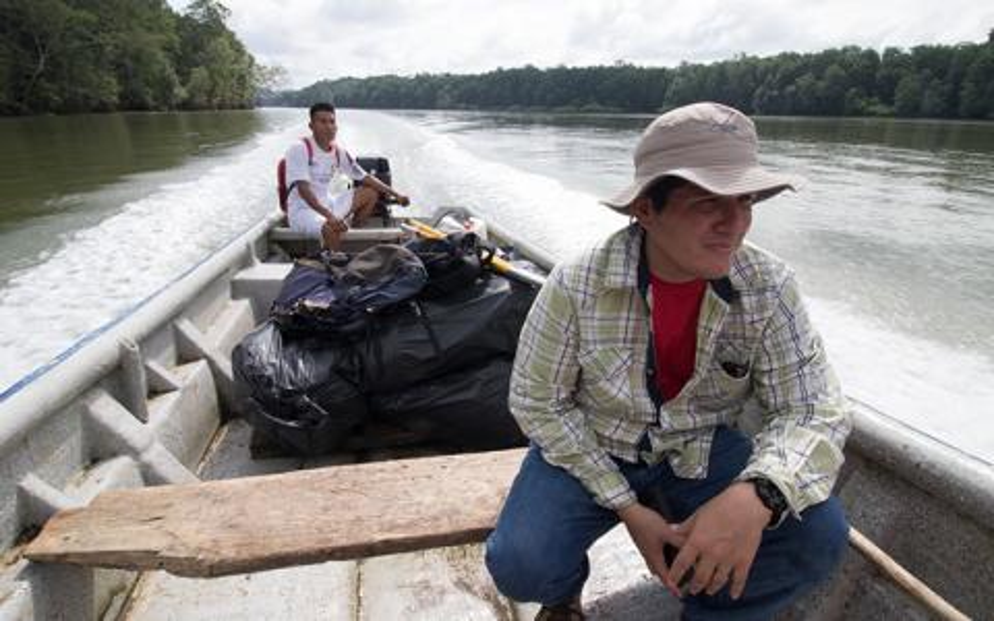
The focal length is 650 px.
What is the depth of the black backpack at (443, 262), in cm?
259.4
